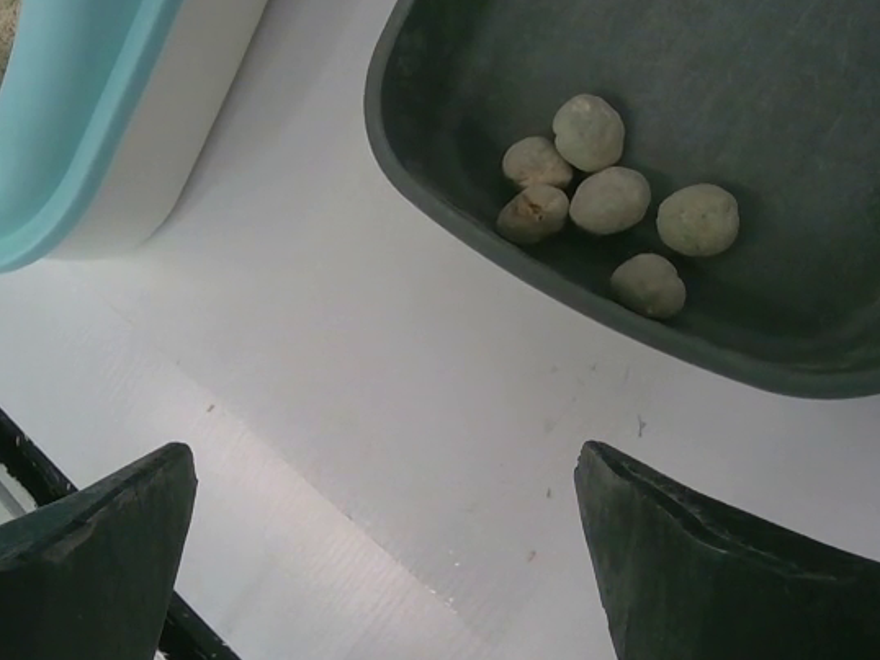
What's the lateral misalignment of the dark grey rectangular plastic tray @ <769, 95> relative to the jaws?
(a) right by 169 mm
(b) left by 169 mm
(a) right by 169 mm
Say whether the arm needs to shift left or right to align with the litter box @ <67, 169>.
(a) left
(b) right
(a) left
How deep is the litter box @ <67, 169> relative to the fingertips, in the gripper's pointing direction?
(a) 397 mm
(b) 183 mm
(b) 183 mm
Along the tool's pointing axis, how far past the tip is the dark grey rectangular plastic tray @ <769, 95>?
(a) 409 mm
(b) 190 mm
(b) 190 mm
